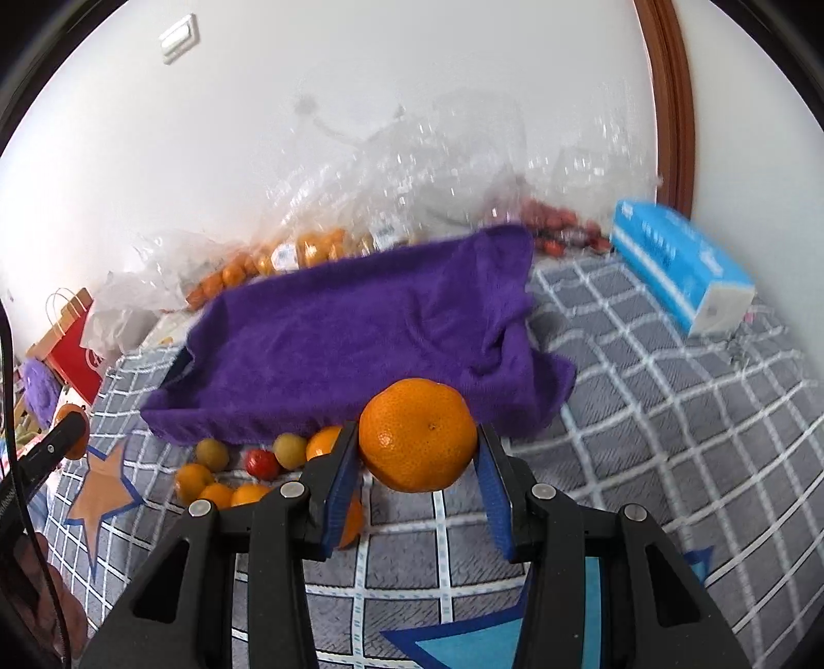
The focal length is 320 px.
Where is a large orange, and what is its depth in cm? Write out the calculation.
Position in the image: (416, 430)
Opposite edges: (359, 435), (476, 435)
Size in pixels = 476 − 359 = 117 px
Actual size ≈ 4.1 cm
Depth = focal length × actual size ÷ size in pixels = 320 × 4.1 ÷ 117 = 11.2 cm
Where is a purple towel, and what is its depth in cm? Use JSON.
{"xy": [296, 351], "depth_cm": 28.3}
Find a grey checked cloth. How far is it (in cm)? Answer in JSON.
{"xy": [662, 426], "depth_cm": 14.9}
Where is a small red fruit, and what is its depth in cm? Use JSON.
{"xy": [261, 463], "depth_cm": 18.2}
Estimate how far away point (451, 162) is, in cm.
29.9
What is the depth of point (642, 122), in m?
0.329
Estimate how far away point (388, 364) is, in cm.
24.5
